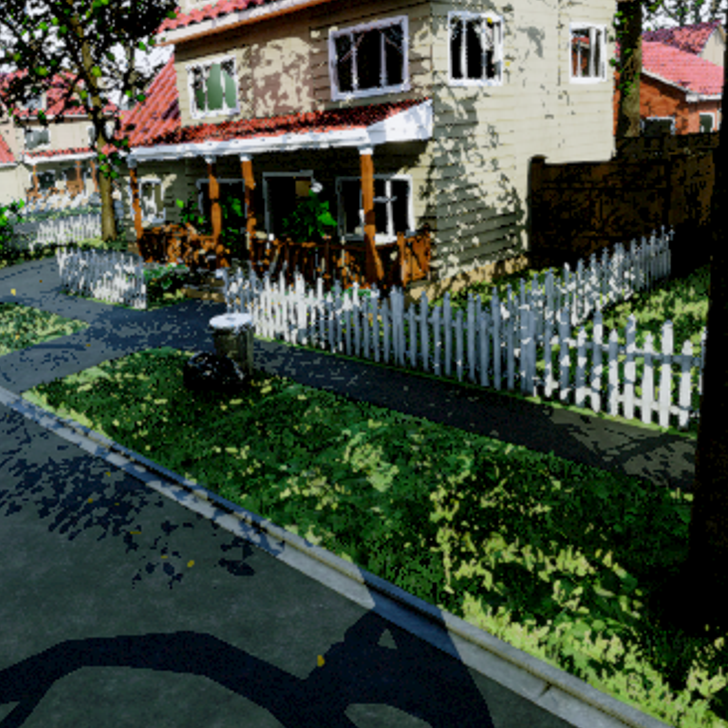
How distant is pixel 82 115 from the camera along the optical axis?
46582 mm

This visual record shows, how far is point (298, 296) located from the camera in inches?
468

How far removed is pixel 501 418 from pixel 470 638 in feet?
12.6

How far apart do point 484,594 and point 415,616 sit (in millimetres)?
597

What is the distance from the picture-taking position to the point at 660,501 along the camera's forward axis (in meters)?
7.21

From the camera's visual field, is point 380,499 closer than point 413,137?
Yes

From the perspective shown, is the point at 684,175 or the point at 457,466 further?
the point at 684,175

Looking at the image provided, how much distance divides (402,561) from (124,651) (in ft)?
7.87

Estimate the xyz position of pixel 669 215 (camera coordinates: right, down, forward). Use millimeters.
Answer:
(5797, -2987, 14839)

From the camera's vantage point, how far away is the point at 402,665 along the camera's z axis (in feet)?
17.4

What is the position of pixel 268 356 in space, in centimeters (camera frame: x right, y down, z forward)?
(-162, -15, 1162)

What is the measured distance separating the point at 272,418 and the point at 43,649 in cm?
431

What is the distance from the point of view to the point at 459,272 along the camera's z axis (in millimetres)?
14948

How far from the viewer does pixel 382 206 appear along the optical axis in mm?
22521

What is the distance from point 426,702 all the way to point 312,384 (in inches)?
226

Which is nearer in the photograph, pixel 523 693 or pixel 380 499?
pixel 523 693

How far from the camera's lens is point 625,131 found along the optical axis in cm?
3075

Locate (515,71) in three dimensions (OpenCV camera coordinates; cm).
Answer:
(315, -629, 1534)

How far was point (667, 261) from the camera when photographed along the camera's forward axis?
14.9m

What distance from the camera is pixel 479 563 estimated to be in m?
6.27

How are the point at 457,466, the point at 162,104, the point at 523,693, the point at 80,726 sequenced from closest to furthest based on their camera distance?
the point at 80,726
the point at 523,693
the point at 457,466
the point at 162,104

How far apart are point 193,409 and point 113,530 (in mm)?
2878

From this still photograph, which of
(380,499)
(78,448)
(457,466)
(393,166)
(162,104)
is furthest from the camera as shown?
(162,104)
